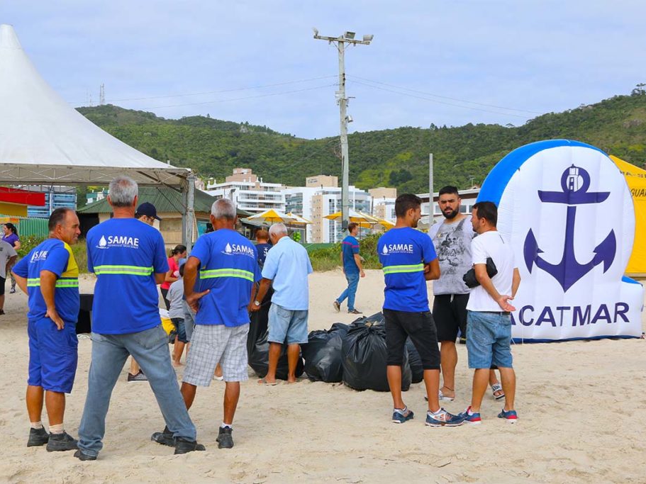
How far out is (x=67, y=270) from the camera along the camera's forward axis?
457cm

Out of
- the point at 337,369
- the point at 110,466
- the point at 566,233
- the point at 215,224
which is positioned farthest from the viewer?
the point at 566,233

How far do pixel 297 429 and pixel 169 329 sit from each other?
7.90ft

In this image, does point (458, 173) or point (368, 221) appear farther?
point (458, 173)

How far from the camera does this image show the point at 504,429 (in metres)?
4.98

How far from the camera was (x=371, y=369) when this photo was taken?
6274 millimetres

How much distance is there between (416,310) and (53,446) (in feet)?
8.69

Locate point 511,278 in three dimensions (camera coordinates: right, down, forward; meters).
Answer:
(1.42, 0.27, 5.15)

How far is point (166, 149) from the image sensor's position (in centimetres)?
7981

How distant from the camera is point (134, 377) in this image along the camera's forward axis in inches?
270

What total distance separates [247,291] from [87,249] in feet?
3.75

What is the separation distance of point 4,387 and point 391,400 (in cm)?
373

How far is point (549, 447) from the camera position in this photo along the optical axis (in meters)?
4.52

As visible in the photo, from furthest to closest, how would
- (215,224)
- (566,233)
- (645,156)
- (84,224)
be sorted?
(645,156), (84,224), (566,233), (215,224)

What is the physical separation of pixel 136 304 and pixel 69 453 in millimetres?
1133

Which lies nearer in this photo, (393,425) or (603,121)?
(393,425)

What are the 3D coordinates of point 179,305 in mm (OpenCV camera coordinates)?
(-1498, 657, 7135)

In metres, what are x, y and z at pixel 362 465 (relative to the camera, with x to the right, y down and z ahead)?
(0.24, 1.36, 4.17)

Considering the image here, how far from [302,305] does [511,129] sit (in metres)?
75.6

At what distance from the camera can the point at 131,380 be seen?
683cm

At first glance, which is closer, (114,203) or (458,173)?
(114,203)

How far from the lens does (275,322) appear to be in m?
6.62

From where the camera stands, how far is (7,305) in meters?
14.3
